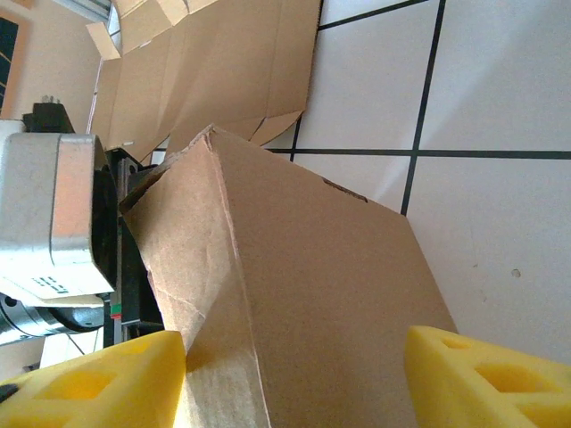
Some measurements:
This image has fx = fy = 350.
What's the offset between my fingertips and the cardboard near <292, 283>, per axis of my own frame? A rough figure will do. Don't use digits.
Answer:
left by zero millimetres / up by fourteen millimetres / forward by ten millimetres
